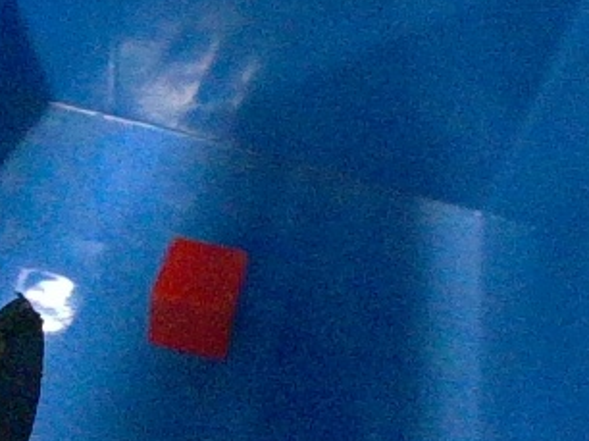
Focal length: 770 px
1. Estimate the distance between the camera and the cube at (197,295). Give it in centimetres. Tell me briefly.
Close to 33.1 centimetres.
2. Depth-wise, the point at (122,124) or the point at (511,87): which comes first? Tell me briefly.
The point at (511,87), I think.
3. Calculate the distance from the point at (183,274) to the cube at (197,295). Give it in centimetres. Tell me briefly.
Just about 1.2 centimetres.
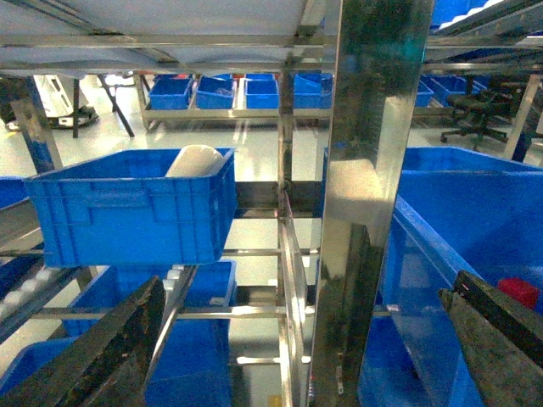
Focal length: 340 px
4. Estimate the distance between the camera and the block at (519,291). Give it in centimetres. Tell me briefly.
Close to 47.0 centimetres.
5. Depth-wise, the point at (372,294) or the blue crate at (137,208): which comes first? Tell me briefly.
The point at (372,294), I think.
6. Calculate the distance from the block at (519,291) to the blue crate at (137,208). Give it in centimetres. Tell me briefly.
Just about 59.1 centimetres.
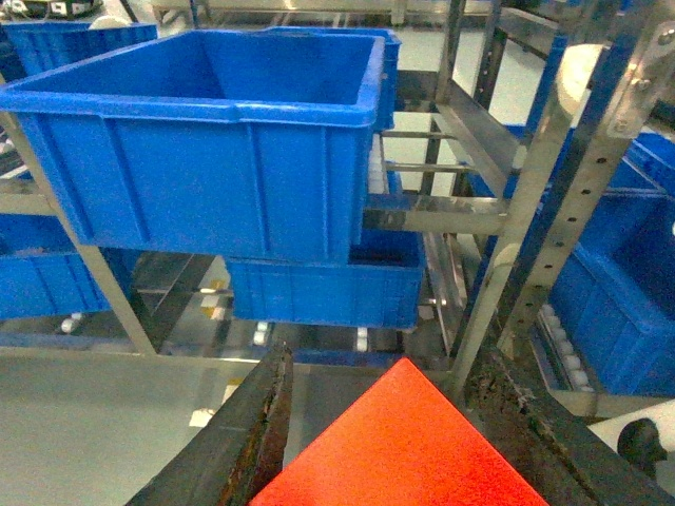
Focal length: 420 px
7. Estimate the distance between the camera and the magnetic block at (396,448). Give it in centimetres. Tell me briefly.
Close to 7.0 centimetres.
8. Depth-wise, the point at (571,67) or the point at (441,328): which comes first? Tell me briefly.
The point at (571,67), I think.
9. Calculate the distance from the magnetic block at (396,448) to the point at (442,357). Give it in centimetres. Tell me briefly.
Just about 87.1 centimetres.
